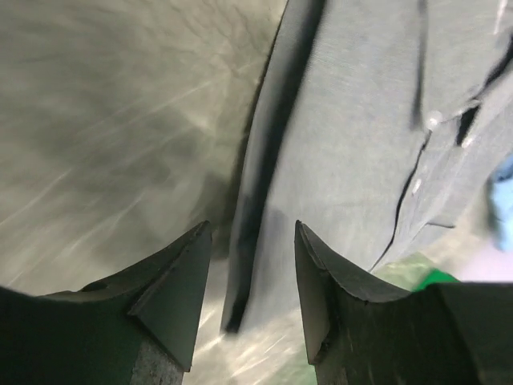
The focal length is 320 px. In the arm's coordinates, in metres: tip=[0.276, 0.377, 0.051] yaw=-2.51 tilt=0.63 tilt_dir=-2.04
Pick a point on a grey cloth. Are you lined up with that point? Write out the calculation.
Grey cloth: pixel (394, 132)
Where the gripper would land, going straight down: (217, 192)
Offset right in the image ~ 0.103 m
Offset up in the image ~ 0.022 m
Image right, in the arm's axes = (cos(yaw), sin(yaw)) = (cos(-2.51), sin(-2.51)) = (-0.807, -0.590)
Image up, in the arm's axes = (-sin(yaw), cos(yaw)) = (0.590, -0.807)
Move = offset right * image right + offset up * image up = 0.103 * (-0.807, -0.590) + 0.022 * (0.590, -0.807) = (-0.070, -0.079) m
Target = tip + move = (0.276, 0.377) + (-0.070, -0.079) = (0.206, 0.298) m
Length of the move = sqrt((-0.070)**2 + (-0.079)**2) = 0.106 m
Lined up (within 0.02 m)? 0.106 >= 0.02, so no
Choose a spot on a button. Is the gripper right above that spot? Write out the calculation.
Button: pixel (434, 118)
Where the gripper would land, going straight down: (217, 192)
Offset right in the image ~ 0.123 m
Offset up in the image ~ 0.030 m
Image right, in the arm's axes = (cos(yaw), sin(yaw)) = (cos(-2.51), sin(-2.51)) = (-0.807, -0.590)
Image up, in the arm's axes = (-sin(yaw), cos(yaw)) = (0.590, -0.807)
Move = offset right * image right + offset up * image up = 0.123 * (-0.807, -0.590) + 0.030 * (0.590, -0.807) = (-0.082, -0.097) m
Target = tip + move = (0.276, 0.377) + (-0.082, -0.097) = (0.194, 0.280) m
Length of the move = sqrt((-0.082)**2 + (-0.097)**2) = 0.127 m
Lined up (within 0.02 m)? 0.127 >= 0.02, so no
